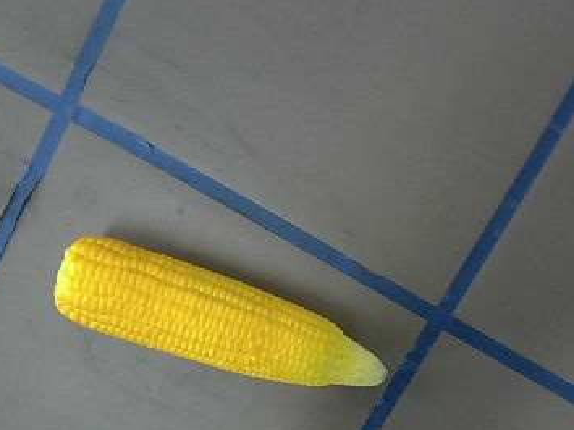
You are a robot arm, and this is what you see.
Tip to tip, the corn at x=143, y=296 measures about 182 millimeters.
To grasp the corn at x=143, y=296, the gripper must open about 47 millimeters.
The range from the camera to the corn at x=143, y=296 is 386 millimeters.
